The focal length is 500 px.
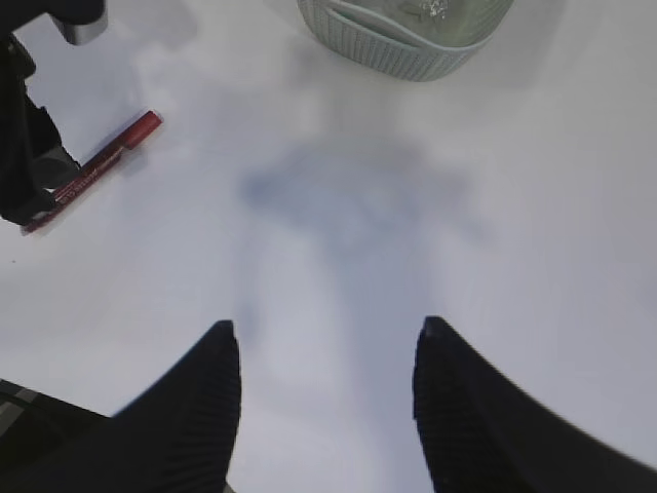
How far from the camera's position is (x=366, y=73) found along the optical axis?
16.09 inches

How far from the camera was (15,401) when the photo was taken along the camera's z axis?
0.389 metres

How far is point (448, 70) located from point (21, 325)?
0.366 m

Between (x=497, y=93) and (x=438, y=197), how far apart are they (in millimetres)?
99

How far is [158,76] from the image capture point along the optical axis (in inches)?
15.78

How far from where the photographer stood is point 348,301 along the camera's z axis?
387 millimetres

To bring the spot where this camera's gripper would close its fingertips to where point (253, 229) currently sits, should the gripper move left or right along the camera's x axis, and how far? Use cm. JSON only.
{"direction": "left", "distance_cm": 5.9}

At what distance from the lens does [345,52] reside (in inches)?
15.65

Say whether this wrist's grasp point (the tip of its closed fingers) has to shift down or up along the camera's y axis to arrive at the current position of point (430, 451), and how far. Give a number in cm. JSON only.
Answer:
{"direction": "down", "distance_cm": 2.2}

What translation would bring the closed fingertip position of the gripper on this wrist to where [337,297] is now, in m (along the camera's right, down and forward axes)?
(0.006, 0.029, 0.265)

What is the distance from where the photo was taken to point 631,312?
39.5cm

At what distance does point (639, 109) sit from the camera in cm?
41.4

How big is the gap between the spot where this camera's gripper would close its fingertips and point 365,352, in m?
0.272

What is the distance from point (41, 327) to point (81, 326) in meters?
0.029

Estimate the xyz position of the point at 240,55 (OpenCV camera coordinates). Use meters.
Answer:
(-0.072, -0.137, 0.406)

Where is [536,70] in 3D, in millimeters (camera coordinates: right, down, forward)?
(168, -128, 415)

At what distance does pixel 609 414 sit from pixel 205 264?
1.072 feet

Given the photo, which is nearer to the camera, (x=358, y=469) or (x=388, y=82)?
(x=358, y=469)

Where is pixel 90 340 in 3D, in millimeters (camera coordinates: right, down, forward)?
(-177, 84, 375)

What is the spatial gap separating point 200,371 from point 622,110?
1.417 feet

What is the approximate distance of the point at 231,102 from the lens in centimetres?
40.1

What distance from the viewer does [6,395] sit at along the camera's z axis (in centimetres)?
39.0

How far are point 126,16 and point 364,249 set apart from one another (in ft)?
0.870
